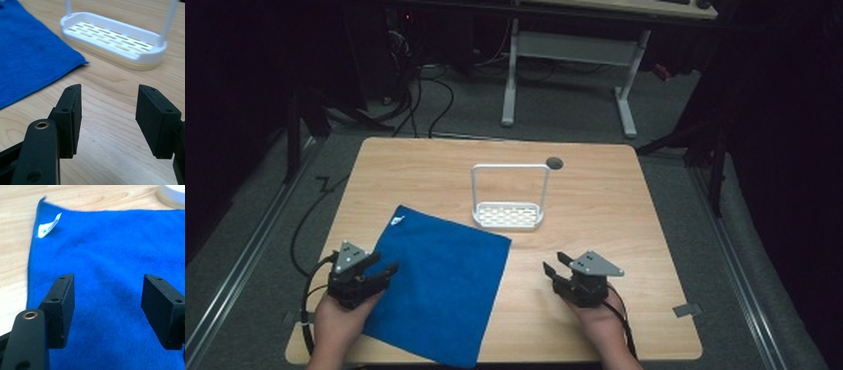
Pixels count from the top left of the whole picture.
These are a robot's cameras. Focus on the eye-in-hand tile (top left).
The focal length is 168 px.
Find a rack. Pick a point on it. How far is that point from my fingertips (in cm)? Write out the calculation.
Where the fingertips would meet: at (109, 102), depth ≈ 11.2 cm
Rack: at (114, 36), depth ≈ 25.7 cm
Forward = object depth - fingertip depth = 25.7 - 11.2 = 14.5 cm
Right of the fingertips ≈ 1.9 cm
Down from the fingertips ≈ -9.2 cm
Total distance = √(forward² + right² + down²) = √(14.5² + 1.9² + (-9.2)²) = 17.3 cm
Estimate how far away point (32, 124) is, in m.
0.071
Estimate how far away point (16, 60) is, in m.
0.230
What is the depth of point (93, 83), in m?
0.202
